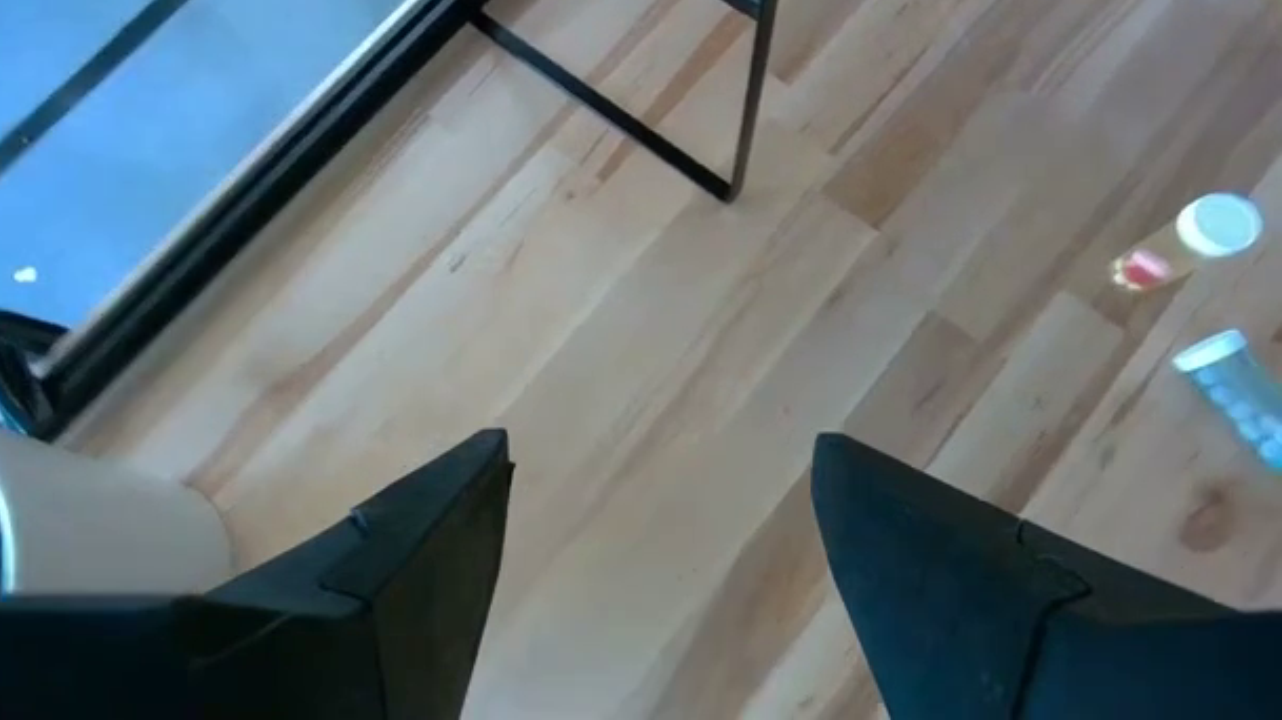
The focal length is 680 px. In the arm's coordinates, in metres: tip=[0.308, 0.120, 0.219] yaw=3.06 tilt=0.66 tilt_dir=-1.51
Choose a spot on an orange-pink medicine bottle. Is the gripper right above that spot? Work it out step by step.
Orange-pink medicine bottle: pixel (1213, 228)
Where the gripper would land: (685, 526)
Error right in the image ~ 0.223 m
Error up in the image ~ 0.117 m
Image right, in the arm's axes = (cos(yaw), sin(yaw)) = (cos(3.06), sin(3.06)) = (-0.997, 0.082)
Image up, in the arm's axes = (-sin(yaw), cos(yaw)) = (-0.082, -0.997)
Move = error right * image right + error up * image up = 0.223 * (-0.997, 0.082) + 0.117 * (-0.082, -0.997) = (-0.232, -0.098) m
New position = tip + move = (0.308, 0.120) + (-0.232, -0.098) = (0.076, 0.022) m
Length of the move = sqrt((-0.232)**2 + (-0.098)**2) = 0.252 m
Lined up (within 0.02 m)? 0.252 >= 0.02, so no
